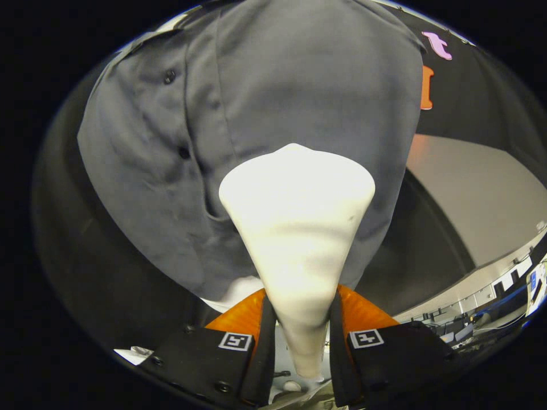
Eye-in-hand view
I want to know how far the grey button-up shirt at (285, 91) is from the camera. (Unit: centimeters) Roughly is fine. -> Roughly 13 cm from the viewpoint.
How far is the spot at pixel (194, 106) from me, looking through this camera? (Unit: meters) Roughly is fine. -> Roughly 0.15 m.
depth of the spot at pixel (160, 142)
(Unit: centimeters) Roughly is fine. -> 17 cm or so.
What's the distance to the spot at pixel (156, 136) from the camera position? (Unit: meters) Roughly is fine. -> Roughly 0.17 m.
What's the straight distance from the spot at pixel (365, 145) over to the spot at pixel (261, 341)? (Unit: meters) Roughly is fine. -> Best guess: 0.19 m.
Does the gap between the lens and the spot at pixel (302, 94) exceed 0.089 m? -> yes
